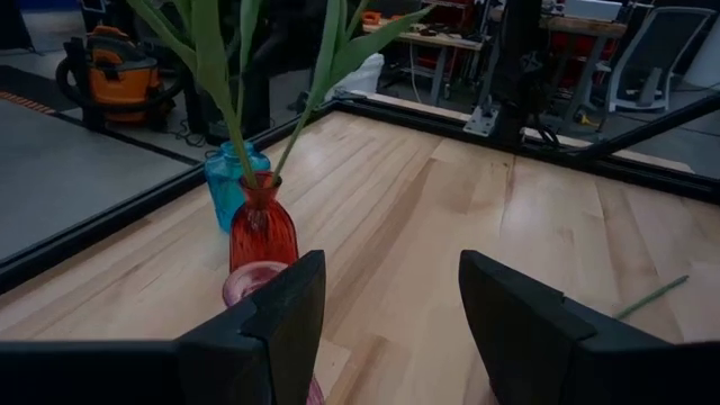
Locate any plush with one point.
I don't see the plush anywhere in the frame.

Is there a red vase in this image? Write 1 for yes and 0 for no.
1

